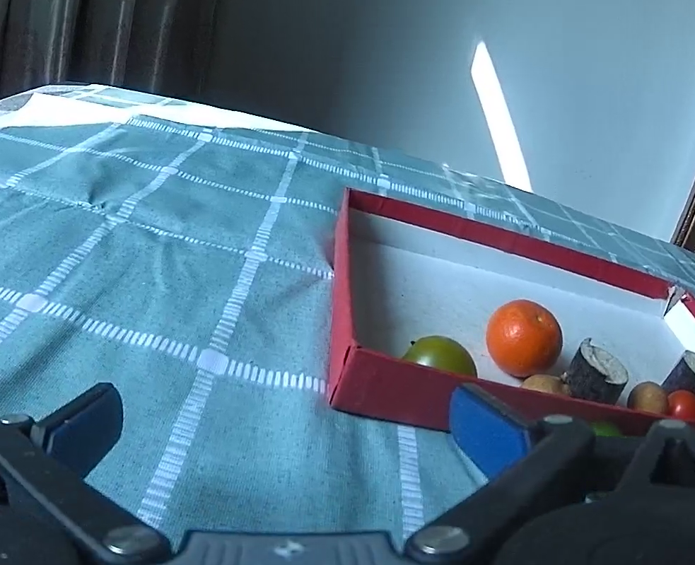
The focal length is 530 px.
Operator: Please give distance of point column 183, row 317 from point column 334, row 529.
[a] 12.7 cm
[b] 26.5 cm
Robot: [a] 12.7 cm
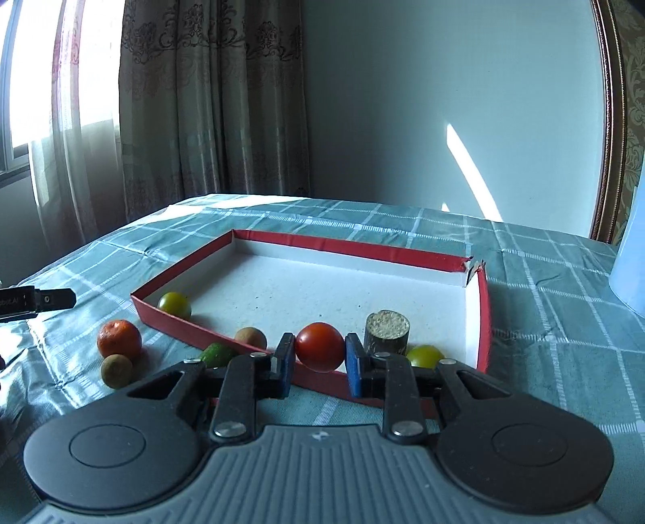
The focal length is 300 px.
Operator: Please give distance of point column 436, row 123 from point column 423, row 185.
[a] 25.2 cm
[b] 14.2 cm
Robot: [a] 25.2 cm
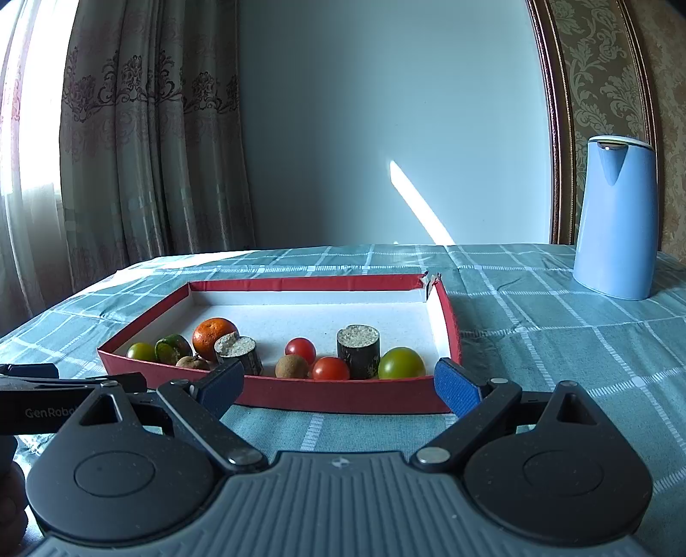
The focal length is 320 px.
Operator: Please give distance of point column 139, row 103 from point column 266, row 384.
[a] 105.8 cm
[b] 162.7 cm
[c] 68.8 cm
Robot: [a] 105.8 cm
